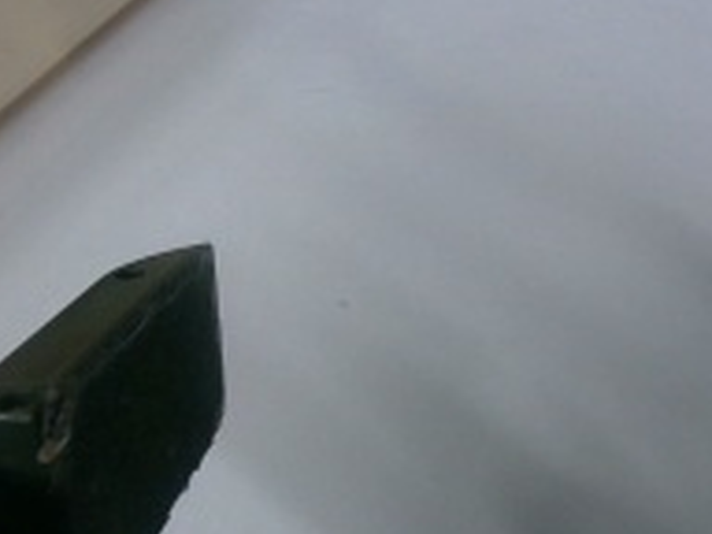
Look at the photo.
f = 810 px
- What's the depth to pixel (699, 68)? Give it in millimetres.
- 191 millimetres
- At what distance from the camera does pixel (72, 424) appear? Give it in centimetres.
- 7.0 centimetres
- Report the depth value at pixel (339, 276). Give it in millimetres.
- 185 millimetres
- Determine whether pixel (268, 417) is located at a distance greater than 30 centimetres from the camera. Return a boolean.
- false
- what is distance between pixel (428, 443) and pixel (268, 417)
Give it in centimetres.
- 3.4 centimetres
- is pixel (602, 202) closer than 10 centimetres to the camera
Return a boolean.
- false
